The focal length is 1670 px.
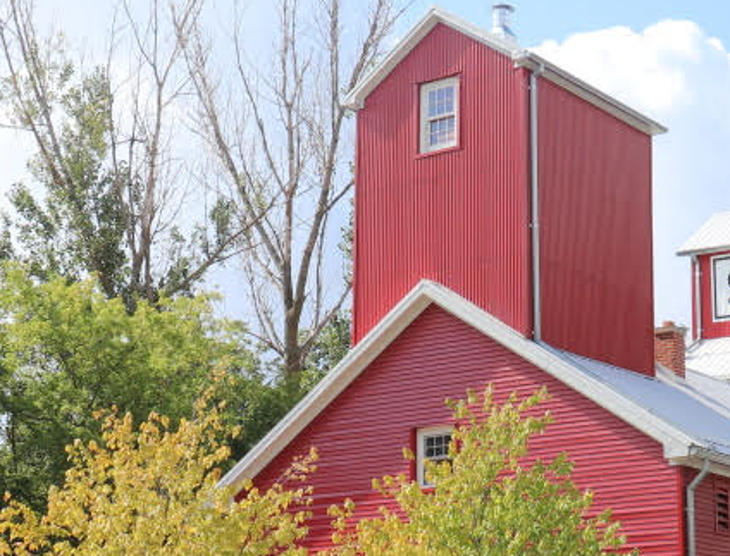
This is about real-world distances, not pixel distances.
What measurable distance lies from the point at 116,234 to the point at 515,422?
24.5m

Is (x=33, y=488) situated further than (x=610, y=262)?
Yes

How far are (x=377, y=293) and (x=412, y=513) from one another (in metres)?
8.70

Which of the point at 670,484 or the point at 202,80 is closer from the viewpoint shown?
the point at 670,484

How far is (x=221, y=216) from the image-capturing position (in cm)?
4552

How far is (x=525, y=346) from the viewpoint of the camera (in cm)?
2674

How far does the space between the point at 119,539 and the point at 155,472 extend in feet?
3.29

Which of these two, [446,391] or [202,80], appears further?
[202,80]

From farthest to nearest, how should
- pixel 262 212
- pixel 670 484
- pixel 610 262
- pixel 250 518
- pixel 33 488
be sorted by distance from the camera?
pixel 262 212, pixel 33 488, pixel 610 262, pixel 670 484, pixel 250 518

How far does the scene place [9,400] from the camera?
3733cm

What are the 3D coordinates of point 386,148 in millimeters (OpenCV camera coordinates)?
(403, -2360, 30724)

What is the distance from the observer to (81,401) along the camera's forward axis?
125 ft

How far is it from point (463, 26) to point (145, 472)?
41.2 ft

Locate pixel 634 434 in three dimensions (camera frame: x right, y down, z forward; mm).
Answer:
(4162, 2419, 25505)

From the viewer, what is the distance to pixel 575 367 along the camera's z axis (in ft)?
86.0

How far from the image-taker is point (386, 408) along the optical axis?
28613 mm

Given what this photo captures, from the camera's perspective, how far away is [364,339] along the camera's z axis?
94.3ft

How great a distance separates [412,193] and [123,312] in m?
11.5

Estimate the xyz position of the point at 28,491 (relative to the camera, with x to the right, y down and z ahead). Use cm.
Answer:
(-725, 462, 3645)

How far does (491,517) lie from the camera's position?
21387mm

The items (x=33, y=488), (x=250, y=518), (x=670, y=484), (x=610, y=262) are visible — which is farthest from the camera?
(x=33, y=488)

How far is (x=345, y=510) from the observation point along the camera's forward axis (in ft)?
78.7

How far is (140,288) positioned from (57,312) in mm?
6480
